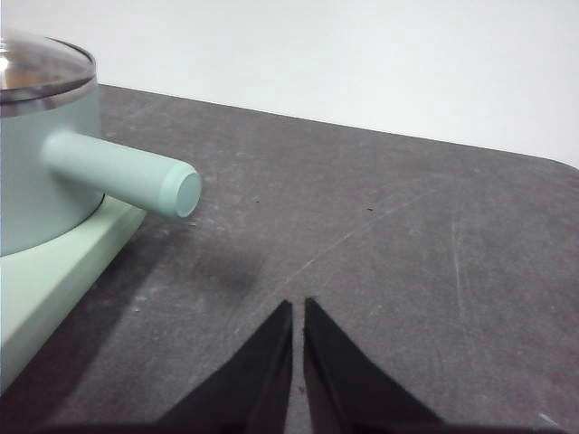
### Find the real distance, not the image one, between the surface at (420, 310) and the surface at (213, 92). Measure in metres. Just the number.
0.539

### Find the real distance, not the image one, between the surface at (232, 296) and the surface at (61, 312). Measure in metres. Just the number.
0.116

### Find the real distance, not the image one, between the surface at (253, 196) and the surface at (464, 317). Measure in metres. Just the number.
0.241

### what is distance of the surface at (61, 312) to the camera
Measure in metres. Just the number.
0.230

